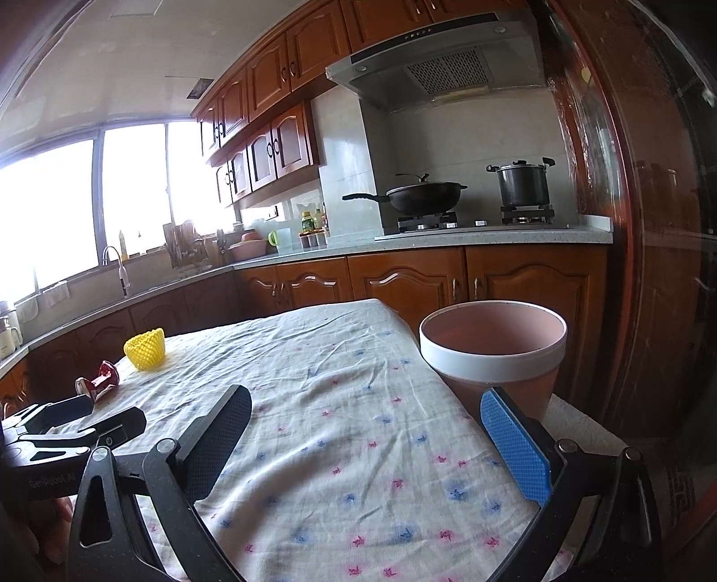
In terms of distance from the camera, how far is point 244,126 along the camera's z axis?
1.355 metres

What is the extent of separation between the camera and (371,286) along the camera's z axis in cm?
102.3

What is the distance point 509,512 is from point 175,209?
2.492m

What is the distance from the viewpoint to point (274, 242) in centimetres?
176.9

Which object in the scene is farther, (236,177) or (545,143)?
(236,177)

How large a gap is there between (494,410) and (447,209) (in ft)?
3.582

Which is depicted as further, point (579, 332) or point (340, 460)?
point (579, 332)

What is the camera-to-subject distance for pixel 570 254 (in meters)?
0.599

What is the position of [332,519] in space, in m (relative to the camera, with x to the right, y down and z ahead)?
(-0.020, 0.133, 0.134)

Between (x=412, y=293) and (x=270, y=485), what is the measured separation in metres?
0.827

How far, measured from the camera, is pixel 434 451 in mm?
178

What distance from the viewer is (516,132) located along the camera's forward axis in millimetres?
950

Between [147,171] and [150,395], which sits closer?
[150,395]

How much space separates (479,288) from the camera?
2.610ft

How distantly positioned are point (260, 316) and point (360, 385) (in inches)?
53.41

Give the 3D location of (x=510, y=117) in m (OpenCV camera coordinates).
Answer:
(0.692, -0.898, 0.935)

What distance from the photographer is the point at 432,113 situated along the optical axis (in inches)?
44.46

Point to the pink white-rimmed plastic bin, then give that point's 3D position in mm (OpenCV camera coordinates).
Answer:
(493, 347), at (215, 66, 422)
